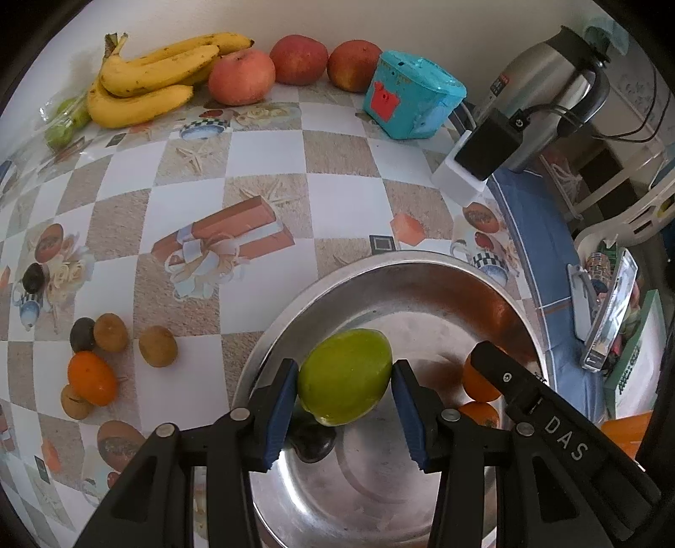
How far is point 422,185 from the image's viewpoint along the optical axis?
22.7 centimetres

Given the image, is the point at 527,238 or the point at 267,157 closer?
the point at 267,157

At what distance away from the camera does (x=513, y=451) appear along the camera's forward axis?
0.05m

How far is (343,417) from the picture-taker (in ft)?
0.34

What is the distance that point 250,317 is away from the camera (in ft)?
0.51

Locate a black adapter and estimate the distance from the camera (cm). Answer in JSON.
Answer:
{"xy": [481, 148], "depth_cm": 18.1}

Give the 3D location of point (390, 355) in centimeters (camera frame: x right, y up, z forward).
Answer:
(2.3, -2.8, 11.9)

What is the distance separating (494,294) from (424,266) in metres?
0.06

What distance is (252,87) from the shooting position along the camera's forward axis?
18.2cm

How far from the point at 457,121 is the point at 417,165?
0.598ft

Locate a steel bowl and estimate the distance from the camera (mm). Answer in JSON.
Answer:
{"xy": [380, 264], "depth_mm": 149}

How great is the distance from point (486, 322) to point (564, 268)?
230 mm

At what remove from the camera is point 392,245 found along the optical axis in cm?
19.5

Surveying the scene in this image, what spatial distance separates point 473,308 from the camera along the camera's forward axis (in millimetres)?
181

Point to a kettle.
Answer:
(544,84)

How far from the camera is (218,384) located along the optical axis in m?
0.14

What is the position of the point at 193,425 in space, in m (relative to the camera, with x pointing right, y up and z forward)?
(-0.091, -0.079, 0.127)

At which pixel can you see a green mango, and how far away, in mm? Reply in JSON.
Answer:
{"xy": [344, 375], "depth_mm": 103}

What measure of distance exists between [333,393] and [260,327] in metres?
0.07

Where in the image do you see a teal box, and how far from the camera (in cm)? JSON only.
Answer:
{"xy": [411, 101], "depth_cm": 19.0}

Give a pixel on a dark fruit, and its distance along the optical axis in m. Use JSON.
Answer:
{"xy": [312, 443], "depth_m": 0.124}

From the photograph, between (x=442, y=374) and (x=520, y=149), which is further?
(x=520, y=149)

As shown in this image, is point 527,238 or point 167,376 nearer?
point 167,376
